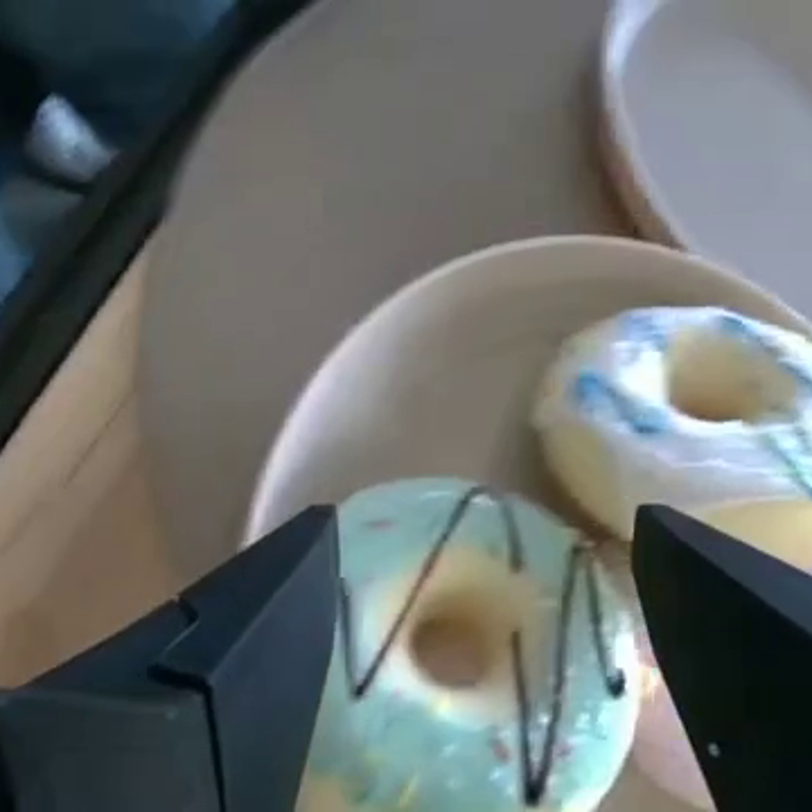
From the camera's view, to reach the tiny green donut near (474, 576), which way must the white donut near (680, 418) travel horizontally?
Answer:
left
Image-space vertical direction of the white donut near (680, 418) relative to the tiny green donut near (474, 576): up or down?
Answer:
up
